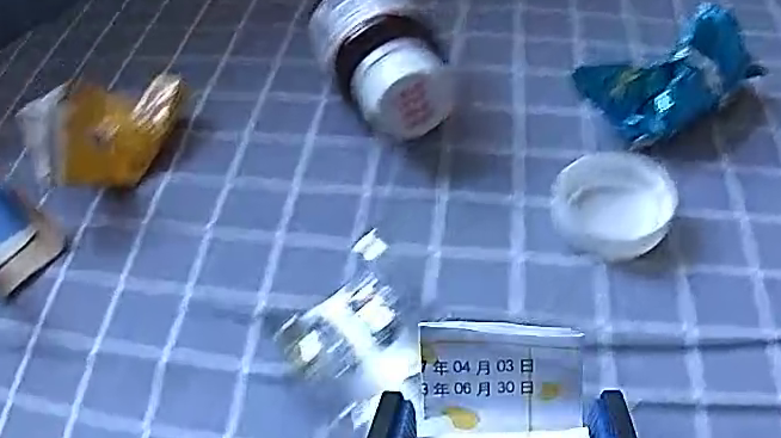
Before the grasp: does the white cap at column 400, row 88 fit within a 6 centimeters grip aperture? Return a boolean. true
